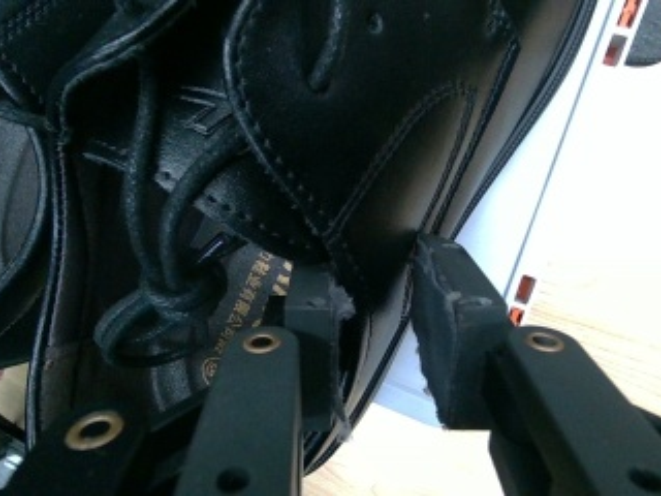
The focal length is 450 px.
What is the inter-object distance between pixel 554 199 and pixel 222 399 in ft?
0.453

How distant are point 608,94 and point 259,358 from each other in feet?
1.037

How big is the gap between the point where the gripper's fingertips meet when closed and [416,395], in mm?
80

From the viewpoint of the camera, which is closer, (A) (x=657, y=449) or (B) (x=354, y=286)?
(A) (x=657, y=449)

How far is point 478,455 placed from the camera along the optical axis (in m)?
0.343

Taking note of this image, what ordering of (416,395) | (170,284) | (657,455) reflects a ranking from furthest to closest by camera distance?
(416,395) → (170,284) → (657,455)

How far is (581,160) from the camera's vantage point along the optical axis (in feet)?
0.983

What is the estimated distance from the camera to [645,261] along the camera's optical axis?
29.5 centimetres

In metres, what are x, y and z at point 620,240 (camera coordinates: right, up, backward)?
(0.197, 0.005, -0.299)

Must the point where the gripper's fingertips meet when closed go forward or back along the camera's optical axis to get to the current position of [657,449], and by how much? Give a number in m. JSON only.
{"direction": "back", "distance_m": 0.061}

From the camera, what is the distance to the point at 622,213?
0.973ft

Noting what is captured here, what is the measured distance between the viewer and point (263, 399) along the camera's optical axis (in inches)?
2.44

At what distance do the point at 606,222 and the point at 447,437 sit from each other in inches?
7.80

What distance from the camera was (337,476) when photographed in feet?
1.252

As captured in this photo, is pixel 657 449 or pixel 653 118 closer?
pixel 657 449

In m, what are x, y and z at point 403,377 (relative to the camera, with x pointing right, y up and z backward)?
(0.028, -0.050, -0.173)

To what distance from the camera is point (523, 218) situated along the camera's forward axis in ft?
0.520

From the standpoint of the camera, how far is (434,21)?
8.5cm

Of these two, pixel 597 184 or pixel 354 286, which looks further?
pixel 597 184

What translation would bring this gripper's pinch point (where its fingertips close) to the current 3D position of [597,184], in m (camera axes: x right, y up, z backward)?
(0.170, 0.049, -0.187)

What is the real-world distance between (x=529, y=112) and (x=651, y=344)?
238mm

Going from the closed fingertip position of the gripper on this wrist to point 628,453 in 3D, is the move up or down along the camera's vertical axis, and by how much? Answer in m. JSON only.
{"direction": "down", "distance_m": 0.017}

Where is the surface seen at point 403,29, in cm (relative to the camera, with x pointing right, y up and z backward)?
(1.3, 3.9, -8.0)

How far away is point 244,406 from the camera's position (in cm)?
6.1

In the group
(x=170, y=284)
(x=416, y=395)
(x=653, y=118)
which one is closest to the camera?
(x=170, y=284)

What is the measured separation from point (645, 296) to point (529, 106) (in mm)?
222

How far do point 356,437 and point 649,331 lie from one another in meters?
0.231
